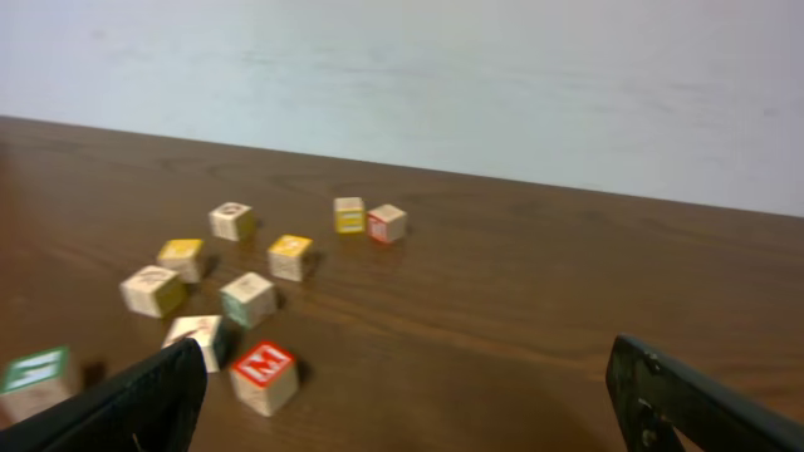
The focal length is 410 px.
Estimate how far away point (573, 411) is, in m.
0.276
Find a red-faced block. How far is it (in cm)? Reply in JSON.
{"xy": [263, 374], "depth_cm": 26.0}
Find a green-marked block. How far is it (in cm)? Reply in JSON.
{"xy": [246, 299], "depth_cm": 31.8}
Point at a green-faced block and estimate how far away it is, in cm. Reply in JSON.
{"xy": [37, 374], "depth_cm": 25.4}
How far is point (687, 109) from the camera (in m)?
0.484
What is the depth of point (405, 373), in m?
0.300
